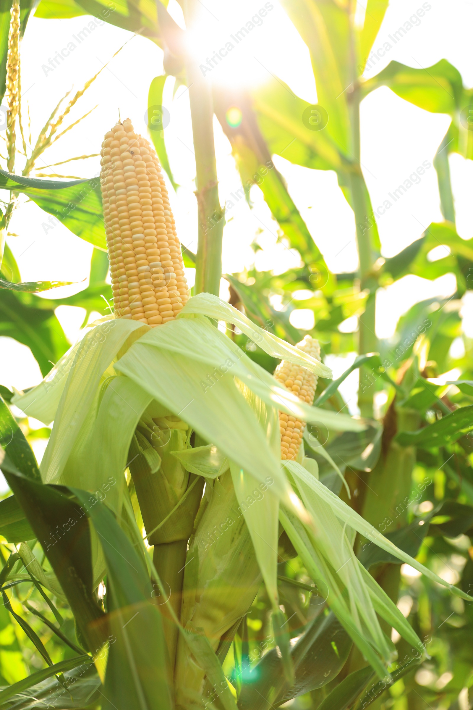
* **direct distance the second corn cob at pixel x=300, y=389–the green husk leaf at pixel x=253, y=332:** 8.8 centimetres.
* **the green husk leaf at pixel x=253, y=332 camera depth:** 34.5 centimetres.
* **the second corn cob at pixel x=300, y=389 range from camera:** 41.2 centimetres.
